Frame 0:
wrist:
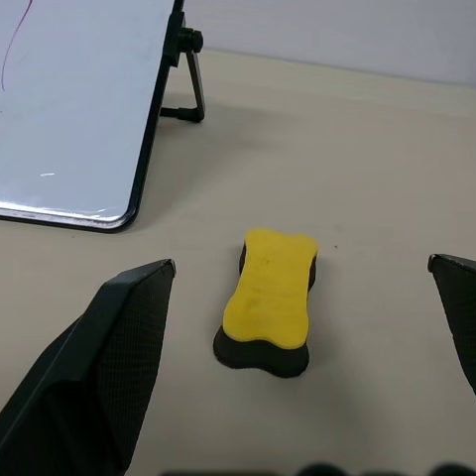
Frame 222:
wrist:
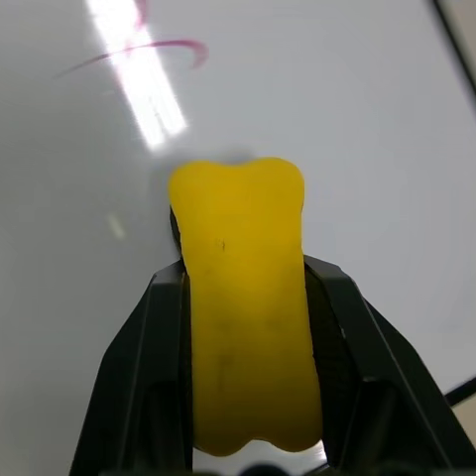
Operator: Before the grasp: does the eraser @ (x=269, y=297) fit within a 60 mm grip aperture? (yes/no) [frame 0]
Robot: yes
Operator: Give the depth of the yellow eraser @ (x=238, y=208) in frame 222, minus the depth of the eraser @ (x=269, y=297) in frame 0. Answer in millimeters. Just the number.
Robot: -86
